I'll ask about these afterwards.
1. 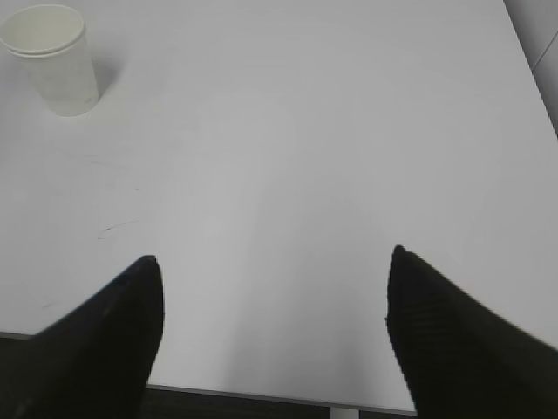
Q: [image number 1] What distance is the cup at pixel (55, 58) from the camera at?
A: Roughly 15.3 inches
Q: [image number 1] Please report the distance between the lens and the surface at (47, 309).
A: Roughly 13.1 inches
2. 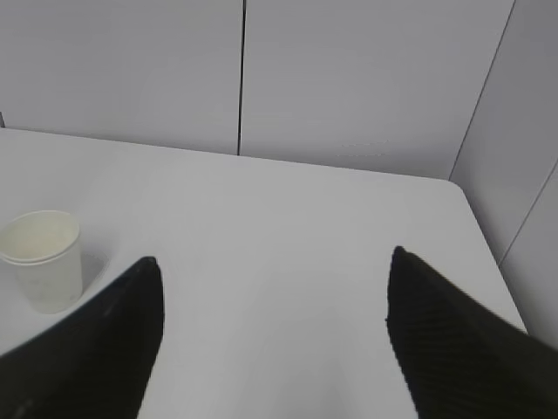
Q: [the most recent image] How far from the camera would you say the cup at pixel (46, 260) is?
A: Roughly 15.9 inches
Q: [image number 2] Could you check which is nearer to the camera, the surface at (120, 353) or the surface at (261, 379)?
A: The surface at (120, 353)
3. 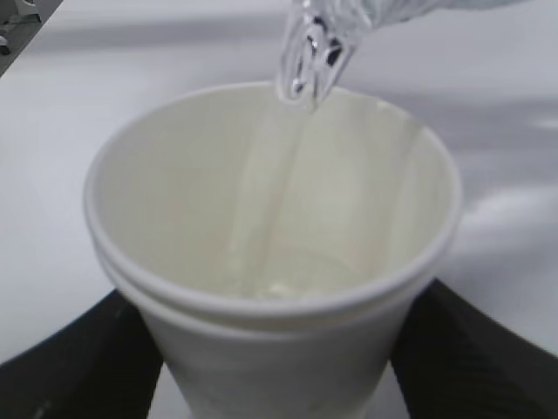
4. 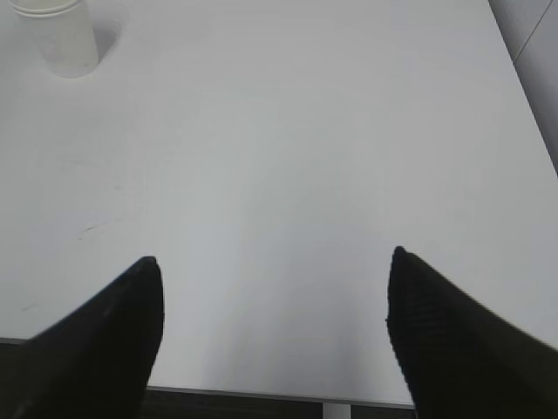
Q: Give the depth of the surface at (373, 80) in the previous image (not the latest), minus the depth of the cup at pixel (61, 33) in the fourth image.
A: -5.2 inches
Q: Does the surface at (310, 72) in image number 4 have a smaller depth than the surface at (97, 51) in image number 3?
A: No
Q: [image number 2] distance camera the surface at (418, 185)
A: Roughly 27.6 inches
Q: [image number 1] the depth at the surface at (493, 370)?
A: Roughly 2.8 inches
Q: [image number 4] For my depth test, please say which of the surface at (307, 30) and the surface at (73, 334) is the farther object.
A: The surface at (307, 30)
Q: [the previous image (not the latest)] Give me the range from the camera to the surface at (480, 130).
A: Roughly 9.8 inches
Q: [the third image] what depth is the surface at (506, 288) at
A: Roughly 6.6 inches
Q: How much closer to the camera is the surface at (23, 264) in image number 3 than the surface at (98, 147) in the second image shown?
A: 19.4 inches
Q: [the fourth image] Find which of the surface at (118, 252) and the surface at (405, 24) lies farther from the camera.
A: The surface at (405, 24)
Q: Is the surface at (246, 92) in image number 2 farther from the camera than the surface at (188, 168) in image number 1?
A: Yes
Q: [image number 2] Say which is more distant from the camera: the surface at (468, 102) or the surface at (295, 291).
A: The surface at (468, 102)
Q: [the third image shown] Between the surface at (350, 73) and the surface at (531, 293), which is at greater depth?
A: The surface at (350, 73)
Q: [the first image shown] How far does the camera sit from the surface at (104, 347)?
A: Roughly 3.1 inches
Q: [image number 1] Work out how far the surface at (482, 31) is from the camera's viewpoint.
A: Roughly 22.5 inches
